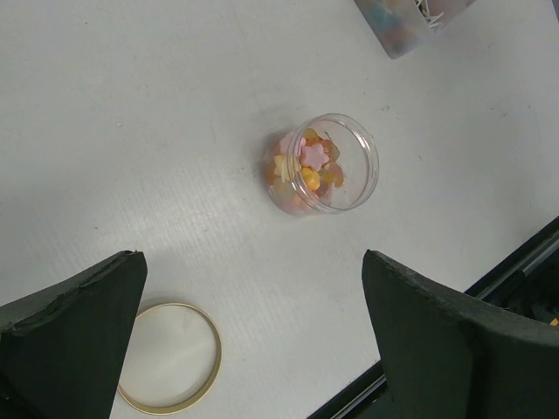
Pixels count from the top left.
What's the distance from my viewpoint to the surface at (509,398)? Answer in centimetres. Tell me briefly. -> From the viewpoint of this photo, the surface at (509,398) is 6.5 cm away.
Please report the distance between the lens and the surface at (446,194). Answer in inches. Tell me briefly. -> The distance from the camera to the surface at (446,194) is 17.8 in.
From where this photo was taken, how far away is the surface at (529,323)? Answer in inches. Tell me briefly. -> The surface at (529,323) lies at roughly 3.2 in from the camera.
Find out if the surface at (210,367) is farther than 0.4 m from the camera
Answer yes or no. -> No
